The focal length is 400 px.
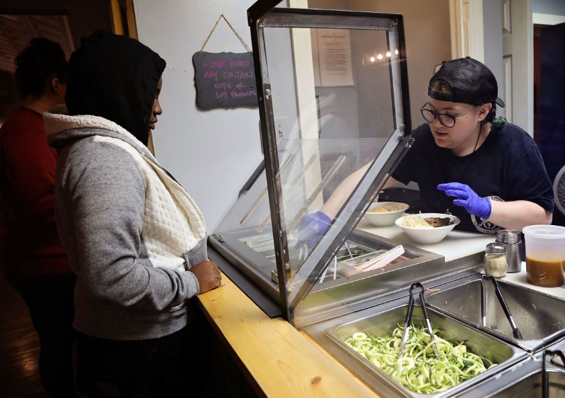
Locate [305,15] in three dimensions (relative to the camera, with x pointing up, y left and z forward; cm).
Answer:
(50, -6, 110)

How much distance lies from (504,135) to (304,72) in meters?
1.05

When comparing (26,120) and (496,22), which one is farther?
(496,22)

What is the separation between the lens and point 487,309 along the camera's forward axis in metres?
1.17

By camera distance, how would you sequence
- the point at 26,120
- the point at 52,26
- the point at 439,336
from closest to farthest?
the point at 439,336
the point at 26,120
the point at 52,26

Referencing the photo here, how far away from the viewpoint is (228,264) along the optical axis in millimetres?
1599

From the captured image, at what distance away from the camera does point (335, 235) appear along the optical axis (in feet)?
3.53

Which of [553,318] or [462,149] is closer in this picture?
[553,318]

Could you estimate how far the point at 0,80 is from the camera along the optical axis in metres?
5.30

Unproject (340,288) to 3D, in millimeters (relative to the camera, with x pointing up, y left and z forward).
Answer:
(-251, -163, 1131)

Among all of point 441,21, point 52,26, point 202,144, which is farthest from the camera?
point 52,26

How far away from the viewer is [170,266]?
3.92 ft

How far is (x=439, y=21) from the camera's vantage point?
2.83m

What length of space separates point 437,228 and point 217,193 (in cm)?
114

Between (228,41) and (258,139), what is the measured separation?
1.70 ft

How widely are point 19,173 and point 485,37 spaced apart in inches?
117

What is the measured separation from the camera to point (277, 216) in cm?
104

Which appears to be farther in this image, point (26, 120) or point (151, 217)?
point (26, 120)

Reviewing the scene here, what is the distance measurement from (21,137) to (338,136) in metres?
1.35

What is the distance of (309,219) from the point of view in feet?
3.79

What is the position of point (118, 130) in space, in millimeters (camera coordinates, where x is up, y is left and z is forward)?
(183, 440, 1081)

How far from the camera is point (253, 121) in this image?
2.16m

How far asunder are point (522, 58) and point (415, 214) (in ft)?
6.72
